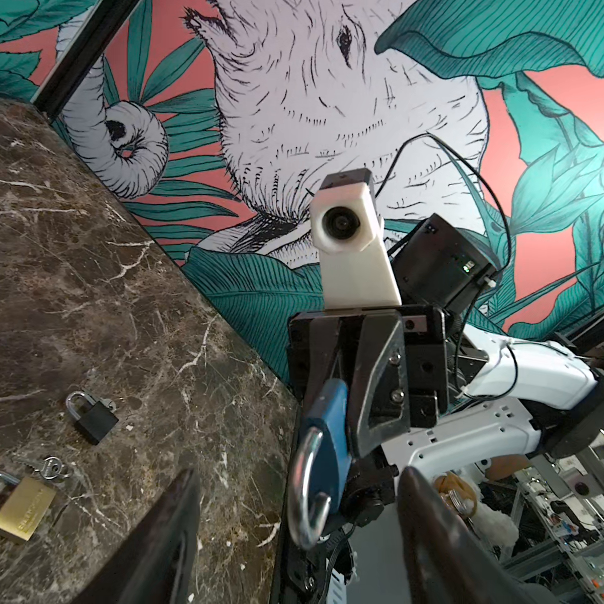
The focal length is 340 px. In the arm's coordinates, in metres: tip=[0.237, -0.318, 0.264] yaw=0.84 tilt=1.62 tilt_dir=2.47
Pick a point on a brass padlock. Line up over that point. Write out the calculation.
Brass padlock: at (24, 508)
Where the gripper would land: below the image
Offset right in the image ≈ -0.031 m
Offset up in the image ≈ 0.107 m
Image right, in the arm's axes = (cos(yaw), sin(yaw)) = (cos(0.84), sin(0.84)) = (0.667, 0.745)
Image up, in the arm's axes = (-sin(yaw), cos(yaw)) = (-0.745, 0.667)
Move = offset right × image right + offset up × image up = -0.031 × (0.667, 0.745) + 0.107 × (-0.745, 0.667) = (-0.100, 0.048) m
New position = tip + move = (0.237, -0.318) + (-0.100, 0.048) = (0.137, -0.270) m
Distance to move = √((-0.100)² + 0.048²) = 0.111 m
Already lined up (within 0.02 m)? 0.111 ≥ 0.02, so no
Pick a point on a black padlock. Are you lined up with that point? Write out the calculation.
Black padlock: at (98, 420)
Where the gripper would land: below the image
Offset right in the image ≈ -0.024 m
Offset up in the image ≈ 0.196 m
Image right, in the arm's axes = (cos(yaw), sin(yaw)) = (cos(0.84), sin(0.84)) = (0.667, 0.745)
Image up, in the arm's axes = (-sin(yaw), cos(yaw)) = (-0.745, 0.667)
Move = offset right × image right + offset up × image up = -0.024 × (0.667, 0.745) + 0.196 × (-0.745, 0.667) = (-0.162, 0.113) m
New position = tip + move = (0.237, -0.318) + (-0.162, 0.113) = (0.075, -0.205) m
Distance to move = √((-0.162)² + 0.113²) = 0.198 m
Lined up (within 0.02 m)? 0.198 ≥ 0.02, so no
